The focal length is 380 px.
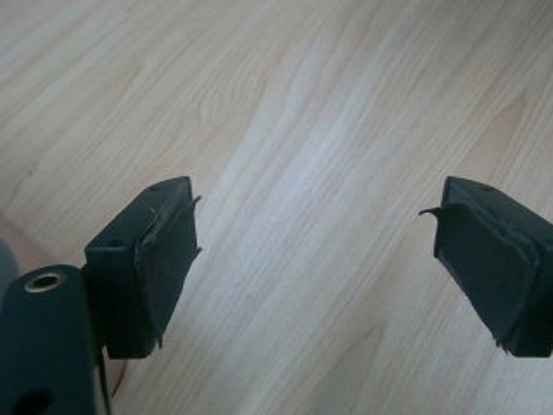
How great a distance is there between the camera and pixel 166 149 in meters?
0.230

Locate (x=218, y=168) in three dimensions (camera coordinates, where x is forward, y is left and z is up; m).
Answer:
(0.215, 0.033, 0.022)

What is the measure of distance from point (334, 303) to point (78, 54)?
0.275 metres

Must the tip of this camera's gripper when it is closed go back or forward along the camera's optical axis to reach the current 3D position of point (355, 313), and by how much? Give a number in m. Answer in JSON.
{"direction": "forward", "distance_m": 0.050}

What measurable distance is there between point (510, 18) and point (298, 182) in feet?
0.556

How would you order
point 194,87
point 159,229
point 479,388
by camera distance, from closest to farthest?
point 159,229 → point 479,388 → point 194,87

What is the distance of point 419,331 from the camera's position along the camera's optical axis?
154 mm

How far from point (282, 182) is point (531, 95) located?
141 millimetres

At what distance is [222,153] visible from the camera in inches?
8.64

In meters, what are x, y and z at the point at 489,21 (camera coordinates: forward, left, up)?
(0.225, -0.132, 0.115)

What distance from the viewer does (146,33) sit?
0.949ft

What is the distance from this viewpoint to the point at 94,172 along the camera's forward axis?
0.766ft

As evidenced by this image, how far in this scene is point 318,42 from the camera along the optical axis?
0.246 m

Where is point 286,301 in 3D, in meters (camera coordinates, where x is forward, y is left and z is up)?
(0.171, -0.004, -0.043)

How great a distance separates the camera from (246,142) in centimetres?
21.9

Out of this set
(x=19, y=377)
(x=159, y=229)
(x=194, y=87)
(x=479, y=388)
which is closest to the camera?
(x=19, y=377)

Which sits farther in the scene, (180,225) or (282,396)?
(282,396)

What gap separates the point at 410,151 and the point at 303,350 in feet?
0.371

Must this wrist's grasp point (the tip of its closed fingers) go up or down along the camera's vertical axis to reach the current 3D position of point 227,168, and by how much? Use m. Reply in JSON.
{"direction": "up", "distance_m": 0.028}

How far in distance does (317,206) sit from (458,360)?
3.62 inches

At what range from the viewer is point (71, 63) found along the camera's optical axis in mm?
292

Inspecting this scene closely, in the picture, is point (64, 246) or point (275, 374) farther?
point (64, 246)

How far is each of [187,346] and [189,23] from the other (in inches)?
9.20

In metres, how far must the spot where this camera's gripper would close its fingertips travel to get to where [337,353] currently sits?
0.072

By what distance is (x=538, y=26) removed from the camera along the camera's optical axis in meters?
0.216

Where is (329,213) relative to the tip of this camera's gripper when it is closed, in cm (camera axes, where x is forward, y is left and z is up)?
(7.5, -1.2, 0.3)
